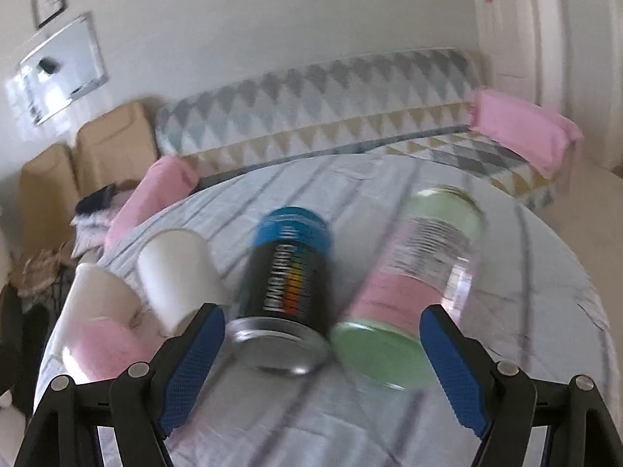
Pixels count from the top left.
- the green lid at (379, 351) depth value: 140 mm
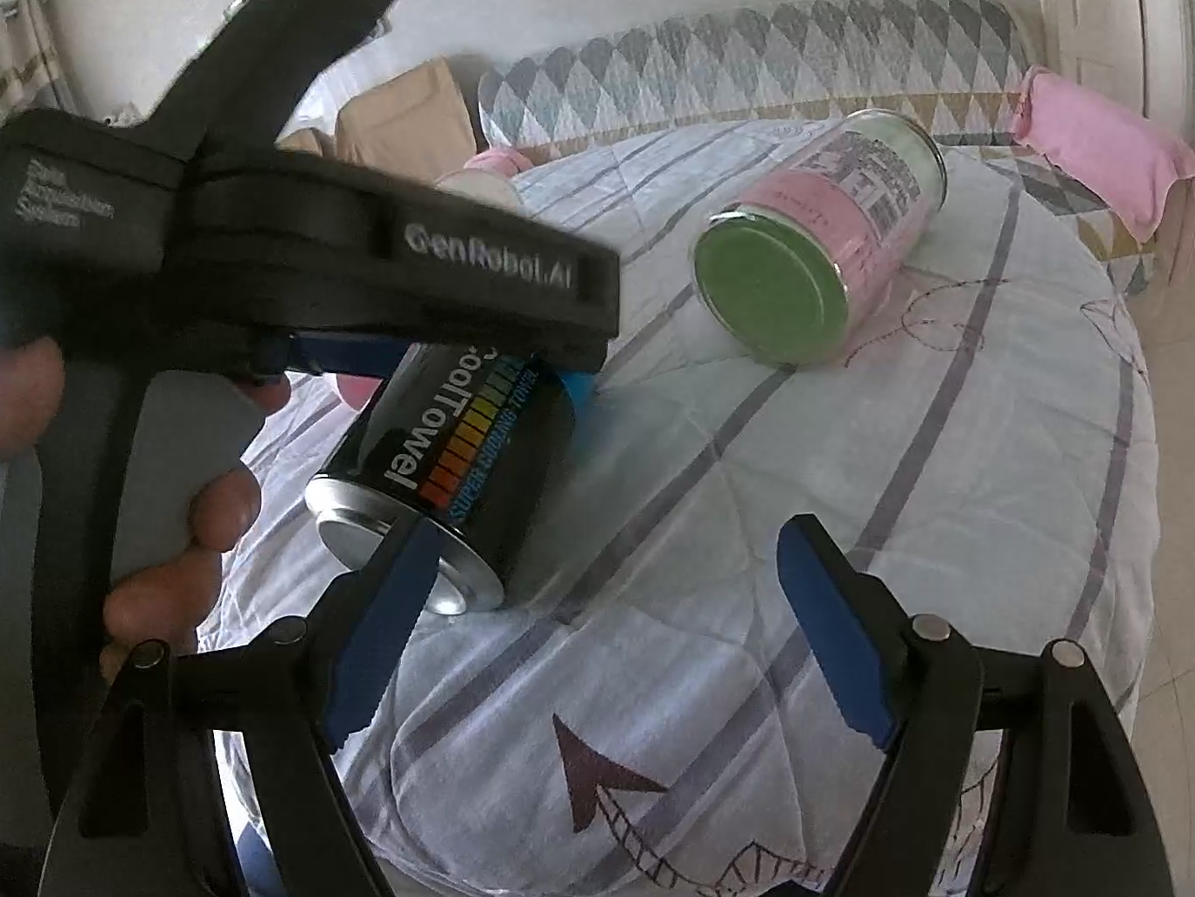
- the black can depth value: 129 mm
